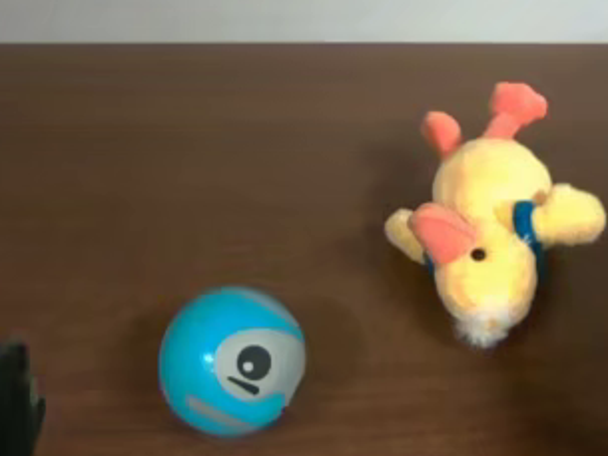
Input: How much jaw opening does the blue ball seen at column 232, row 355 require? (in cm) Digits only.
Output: 5.5
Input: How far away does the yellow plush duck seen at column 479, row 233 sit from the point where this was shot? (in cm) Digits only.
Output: 31.3
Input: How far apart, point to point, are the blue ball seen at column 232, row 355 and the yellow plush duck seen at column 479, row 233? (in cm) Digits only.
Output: 13.3
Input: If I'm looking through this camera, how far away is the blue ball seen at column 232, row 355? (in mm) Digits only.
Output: 240
